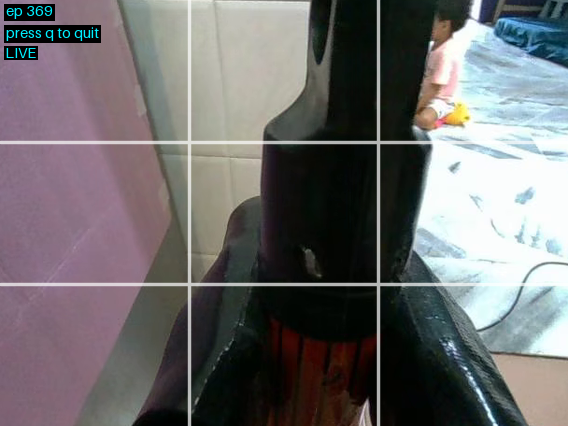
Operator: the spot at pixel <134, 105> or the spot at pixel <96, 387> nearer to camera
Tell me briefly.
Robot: Going with the spot at pixel <96, 387>.
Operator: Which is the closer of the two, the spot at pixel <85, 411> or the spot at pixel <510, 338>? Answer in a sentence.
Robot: That would be the spot at pixel <85, 411>.
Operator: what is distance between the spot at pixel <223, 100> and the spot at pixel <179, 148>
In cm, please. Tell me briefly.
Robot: roughly 11.9 centimeters
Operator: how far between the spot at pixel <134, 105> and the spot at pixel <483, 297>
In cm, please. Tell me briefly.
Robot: roughly 99.2 centimeters
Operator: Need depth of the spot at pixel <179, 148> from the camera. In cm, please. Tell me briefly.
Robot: Looks like 63.2 centimeters.
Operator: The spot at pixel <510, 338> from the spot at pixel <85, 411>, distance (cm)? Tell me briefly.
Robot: 96.0 centimeters
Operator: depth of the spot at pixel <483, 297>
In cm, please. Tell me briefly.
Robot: Maybe 103.2 centimeters.
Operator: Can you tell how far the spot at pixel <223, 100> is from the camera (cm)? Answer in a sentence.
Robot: The depth is 57.2 centimeters.
